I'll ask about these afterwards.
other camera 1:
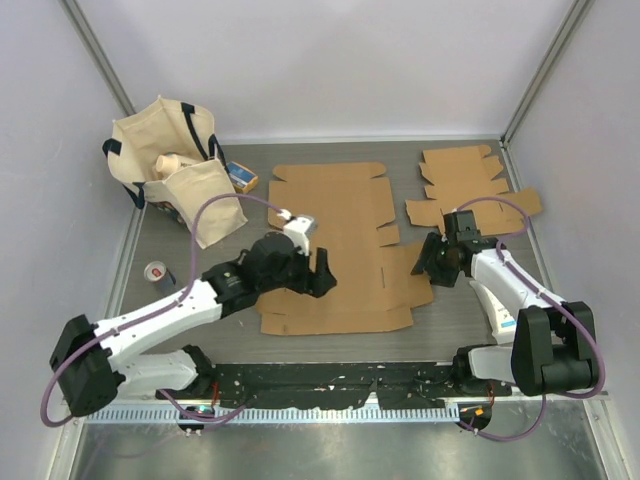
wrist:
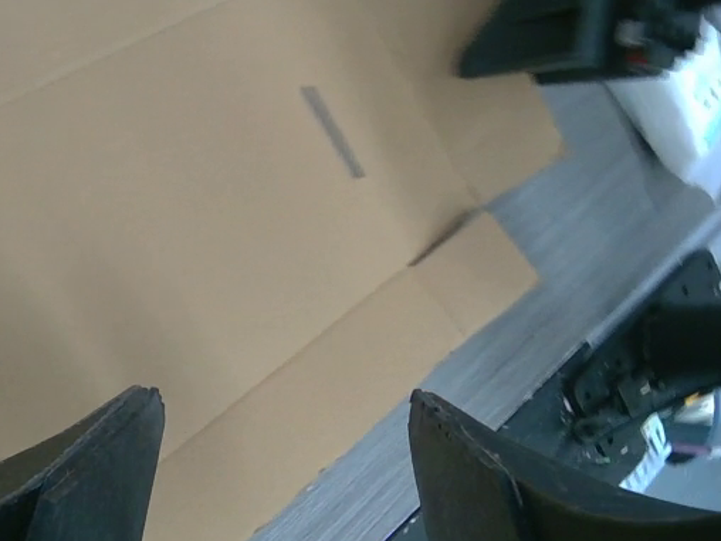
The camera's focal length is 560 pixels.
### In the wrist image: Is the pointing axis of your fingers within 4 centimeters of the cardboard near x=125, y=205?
No.

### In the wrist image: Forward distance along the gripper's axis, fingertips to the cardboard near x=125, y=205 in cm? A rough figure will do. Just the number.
14

